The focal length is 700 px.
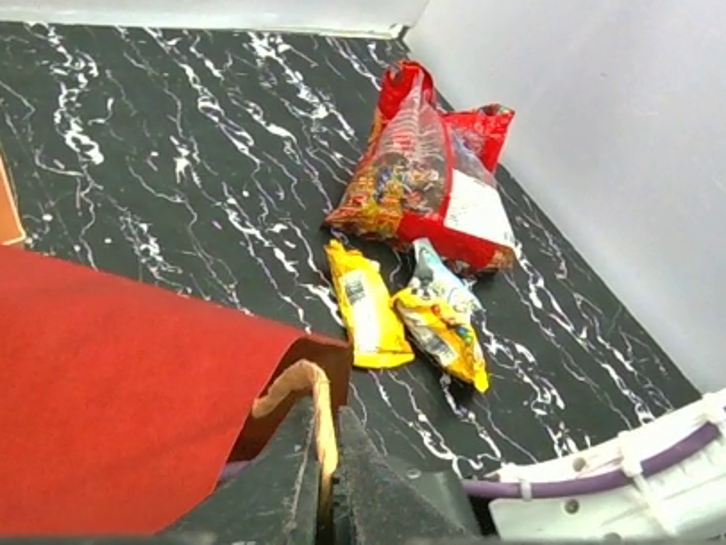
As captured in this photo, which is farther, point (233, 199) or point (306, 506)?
point (233, 199)

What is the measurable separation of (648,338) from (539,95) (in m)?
0.34

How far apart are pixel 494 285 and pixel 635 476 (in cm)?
47.3

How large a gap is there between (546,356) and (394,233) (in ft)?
0.66

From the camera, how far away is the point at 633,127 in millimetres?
856

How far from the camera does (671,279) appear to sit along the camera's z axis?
84.7 centimetres

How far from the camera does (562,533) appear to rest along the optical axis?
0.971 ft

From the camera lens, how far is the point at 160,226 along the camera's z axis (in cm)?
59.1

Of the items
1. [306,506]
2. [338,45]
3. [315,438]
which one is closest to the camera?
[306,506]

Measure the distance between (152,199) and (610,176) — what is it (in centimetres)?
56.2

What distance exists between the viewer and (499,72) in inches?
38.82

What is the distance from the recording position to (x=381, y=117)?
0.78 metres

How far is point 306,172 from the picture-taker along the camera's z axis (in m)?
0.73

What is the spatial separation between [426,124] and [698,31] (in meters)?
0.33

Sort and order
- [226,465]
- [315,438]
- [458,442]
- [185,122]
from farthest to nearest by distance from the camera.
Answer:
[185,122] > [458,442] > [226,465] > [315,438]

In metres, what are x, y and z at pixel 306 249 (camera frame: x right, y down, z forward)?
(-0.053, -0.021, 0.657)

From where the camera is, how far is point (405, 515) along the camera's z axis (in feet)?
0.28

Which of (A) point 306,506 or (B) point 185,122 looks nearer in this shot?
(A) point 306,506

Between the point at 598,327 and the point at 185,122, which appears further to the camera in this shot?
the point at 598,327

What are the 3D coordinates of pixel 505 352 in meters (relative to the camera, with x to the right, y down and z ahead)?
(0.139, 0.079, 0.688)

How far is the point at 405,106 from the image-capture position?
72.2 centimetres

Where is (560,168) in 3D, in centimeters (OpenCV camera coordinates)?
(25.6, -13.3, 93.3)

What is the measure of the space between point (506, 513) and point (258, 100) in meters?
0.58
